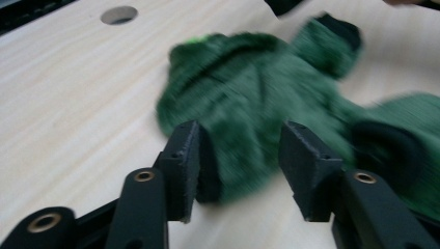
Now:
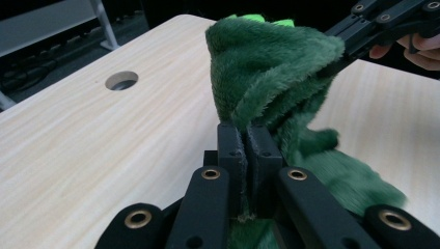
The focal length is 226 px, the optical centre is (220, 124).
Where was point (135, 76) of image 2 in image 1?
[134, 11]
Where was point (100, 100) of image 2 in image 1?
[95, 34]
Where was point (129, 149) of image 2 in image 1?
[127, 82]
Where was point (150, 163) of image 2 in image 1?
[152, 96]
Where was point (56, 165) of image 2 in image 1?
[47, 96]
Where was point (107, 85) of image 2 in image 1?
[103, 20]
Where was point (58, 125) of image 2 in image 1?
[49, 57]
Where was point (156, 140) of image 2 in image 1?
[158, 74]
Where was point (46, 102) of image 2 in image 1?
[34, 35]
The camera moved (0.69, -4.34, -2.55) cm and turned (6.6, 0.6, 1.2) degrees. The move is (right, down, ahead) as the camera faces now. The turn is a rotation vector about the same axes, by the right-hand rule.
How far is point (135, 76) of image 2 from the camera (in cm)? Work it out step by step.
Match in image 1: (134, 11)
Lens distortion: small
Without the rotation = (134, 11) rotated by (-6.6, -0.6, -1.2) degrees = (134, 43)
Disparity in y = 43 - 76 = -33 px
Pixels from centre = 43 - 124 = -81 px
Depth = (focal length * move down - pixels from centre * move ahead) / disparity = (226 * (-4.34) - (-81) * (-2.55)) / (-33) = (-980.84 - 206.55) / (-33) = -1187.39 / (-33) = 36.0 cm
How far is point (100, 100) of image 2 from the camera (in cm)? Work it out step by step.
Match in image 1: (95, 34)
Lens distortion: small
Without the rotation = (95, 34) rotated by (-6.6, -0.6, -1.2) degrees = (95, 65)
Disparity in y = 65 - 100 = -35 px
Pixels from centre = 65 - 124 = -59 px
Depth = (focal length * move down - pixels from centre * move ahead) / disparity = (226 * (-4.34) - (-59) * (-2.55)) / (-35) = (-980.84 - 150.45) / (-35) = -1131.29 / (-35) = 32.3 cm
